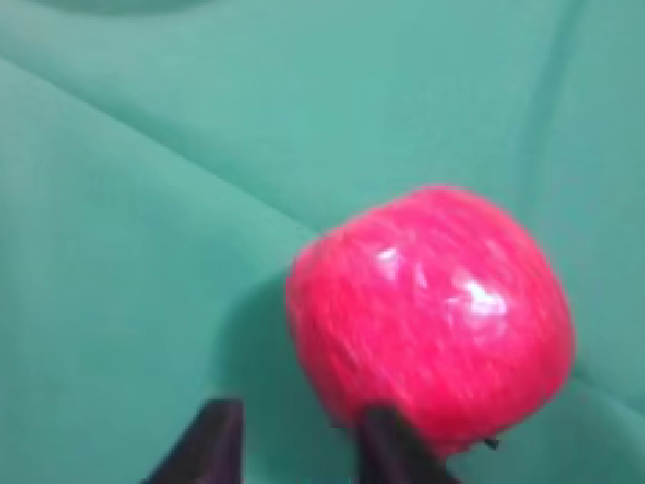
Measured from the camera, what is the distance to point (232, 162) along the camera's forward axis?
0.993ft

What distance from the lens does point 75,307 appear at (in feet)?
0.93

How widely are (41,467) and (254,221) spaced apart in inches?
4.62

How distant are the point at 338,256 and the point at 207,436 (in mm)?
115

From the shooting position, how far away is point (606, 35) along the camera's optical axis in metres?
0.32

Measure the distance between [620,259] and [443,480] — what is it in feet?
0.75

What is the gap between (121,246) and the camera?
29.0cm

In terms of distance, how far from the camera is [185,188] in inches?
11.73

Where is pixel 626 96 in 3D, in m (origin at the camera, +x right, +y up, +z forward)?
(0.122, 0.059, 0.317)

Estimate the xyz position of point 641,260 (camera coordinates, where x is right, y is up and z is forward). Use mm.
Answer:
(121, -7, 300)

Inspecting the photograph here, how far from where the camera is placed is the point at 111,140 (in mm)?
301

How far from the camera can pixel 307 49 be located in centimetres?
31.6

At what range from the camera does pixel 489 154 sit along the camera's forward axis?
1.008ft

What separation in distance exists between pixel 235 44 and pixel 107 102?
0.188 feet

